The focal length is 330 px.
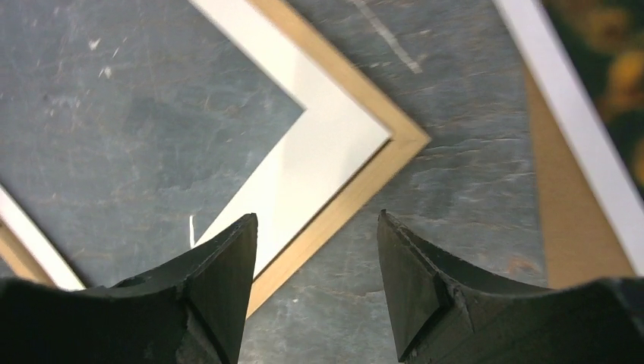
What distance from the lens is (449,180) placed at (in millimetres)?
205

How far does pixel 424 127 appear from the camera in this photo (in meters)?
0.204

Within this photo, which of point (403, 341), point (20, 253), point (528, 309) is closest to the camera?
point (528, 309)

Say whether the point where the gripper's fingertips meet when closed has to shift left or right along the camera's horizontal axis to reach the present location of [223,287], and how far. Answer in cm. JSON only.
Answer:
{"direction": "left", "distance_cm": 2.7}

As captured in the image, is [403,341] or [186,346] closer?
[186,346]

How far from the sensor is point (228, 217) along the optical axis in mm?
250

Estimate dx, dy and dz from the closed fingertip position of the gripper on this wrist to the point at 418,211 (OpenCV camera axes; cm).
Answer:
(6.5, 0.1, 6.3)

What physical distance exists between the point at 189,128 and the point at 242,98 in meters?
0.050

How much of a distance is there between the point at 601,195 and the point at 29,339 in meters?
0.239

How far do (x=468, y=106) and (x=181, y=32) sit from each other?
206 millimetres

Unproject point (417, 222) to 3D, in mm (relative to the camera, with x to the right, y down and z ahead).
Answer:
(63, 26, 213)

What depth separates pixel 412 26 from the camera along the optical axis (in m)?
0.199

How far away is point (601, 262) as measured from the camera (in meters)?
0.187

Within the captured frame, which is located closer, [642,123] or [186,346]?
[186,346]

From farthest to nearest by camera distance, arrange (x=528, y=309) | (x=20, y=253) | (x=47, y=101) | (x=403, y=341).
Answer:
1. (x=20, y=253)
2. (x=47, y=101)
3. (x=403, y=341)
4. (x=528, y=309)

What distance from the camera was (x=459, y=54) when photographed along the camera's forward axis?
0.194 m

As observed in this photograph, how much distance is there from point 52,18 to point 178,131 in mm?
150

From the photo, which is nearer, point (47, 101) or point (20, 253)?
point (47, 101)

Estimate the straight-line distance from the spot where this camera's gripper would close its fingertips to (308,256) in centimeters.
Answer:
8.0

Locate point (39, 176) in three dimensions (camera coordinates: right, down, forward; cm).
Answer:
(-25.8, -0.6, 29.9)

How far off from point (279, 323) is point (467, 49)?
0.228 meters

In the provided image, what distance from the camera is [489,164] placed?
0.647 feet

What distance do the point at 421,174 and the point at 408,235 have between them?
0.104 meters

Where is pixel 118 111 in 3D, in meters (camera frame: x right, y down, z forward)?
(-0.164, -0.058, 0.265)

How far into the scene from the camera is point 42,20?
27.4 cm

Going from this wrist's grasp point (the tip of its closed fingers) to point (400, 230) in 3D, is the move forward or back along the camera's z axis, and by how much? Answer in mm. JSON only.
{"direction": "back", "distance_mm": 32}

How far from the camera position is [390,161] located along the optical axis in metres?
0.199
